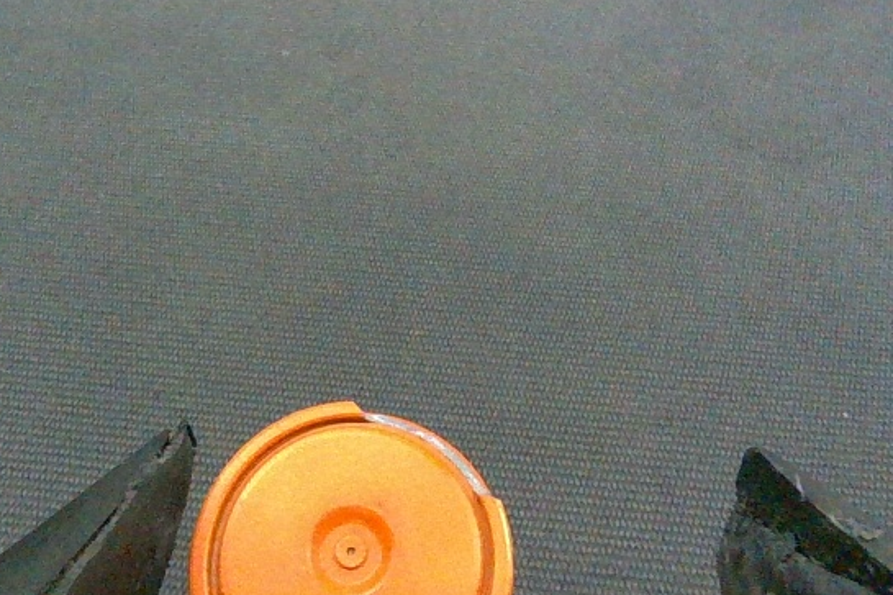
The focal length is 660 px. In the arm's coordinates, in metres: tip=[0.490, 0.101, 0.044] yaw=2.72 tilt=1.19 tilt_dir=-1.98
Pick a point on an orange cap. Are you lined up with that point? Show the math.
Orange cap: pixel (353, 554)
Spot straight below the gripper: (439, 449)
Offset right in the image: about -0.013 m
Offset up in the image: about -0.016 m
Image right, in the arm's axes = (cos(yaw), sin(yaw)) = (cos(2.72), sin(2.72)) = (-0.912, 0.409)
Image up, in the arm's axes = (-sin(yaw), cos(yaw)) = (-0.409, -0.912)
Move = offset right * image right + offset up * image up = -0.013 * (-0.912, 0.409) + (-0.016) * (-0.409, -0.912) = (0.018, 0.009) m
Goal = tip + move = (0.490, 0.101) + (0.018, 0.009) = (0.508, 0.110) m
Distance to move = sqrt(0.018^2 + 0.009^2) = 0.02012 m
Lined up (within 0.02 m)? 0.02012 >= 0.02, so no
